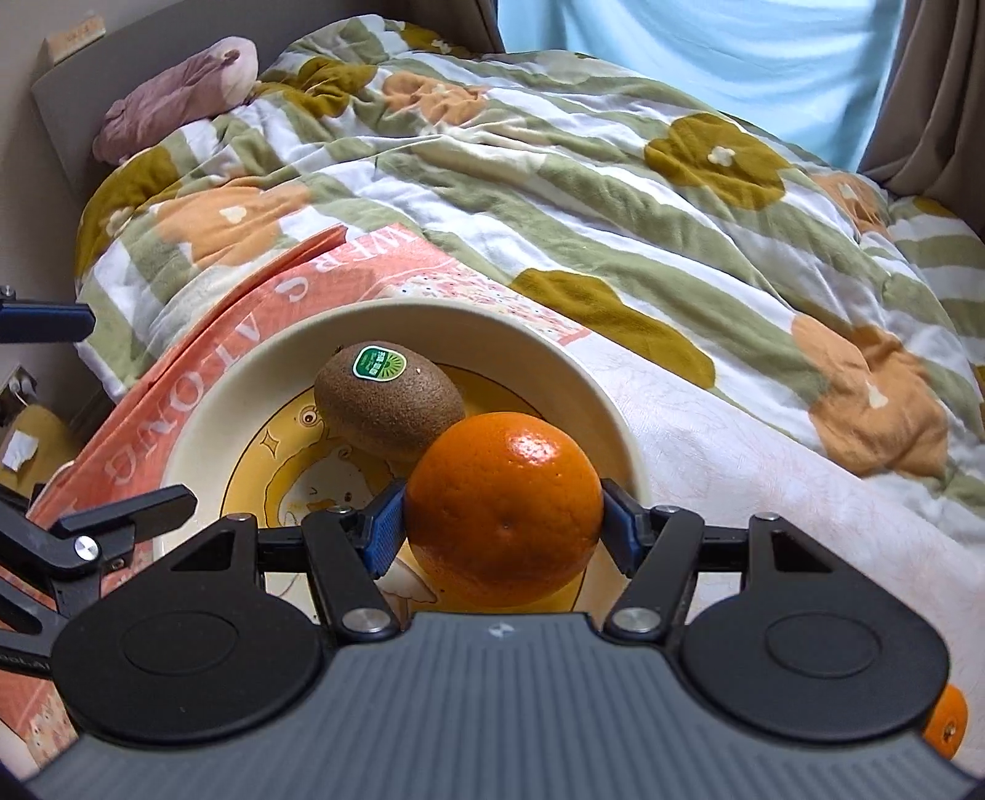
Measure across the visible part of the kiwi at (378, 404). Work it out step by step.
True size ~ 4.8 cm
Endpoints: (343, 439), (427, 359)
Size in pixels = sqrt((427 - 343)**2 + (439 - 359)**2) = 116 px
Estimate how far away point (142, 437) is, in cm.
19.7
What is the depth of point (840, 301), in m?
0.498
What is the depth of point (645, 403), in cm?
22.1
